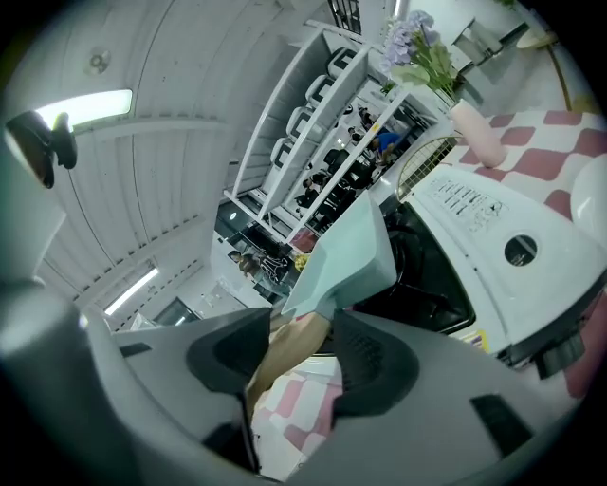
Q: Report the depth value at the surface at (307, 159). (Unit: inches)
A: 62.3 inches
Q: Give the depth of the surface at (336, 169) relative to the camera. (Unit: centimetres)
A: 219.6 centimetres
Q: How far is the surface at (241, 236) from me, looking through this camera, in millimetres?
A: 5611 millimetres
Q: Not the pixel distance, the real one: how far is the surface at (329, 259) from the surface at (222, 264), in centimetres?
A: 471.9 centimetres
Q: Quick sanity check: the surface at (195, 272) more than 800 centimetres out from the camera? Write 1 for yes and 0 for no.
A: 0
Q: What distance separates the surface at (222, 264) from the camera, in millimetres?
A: 4176 millimetres
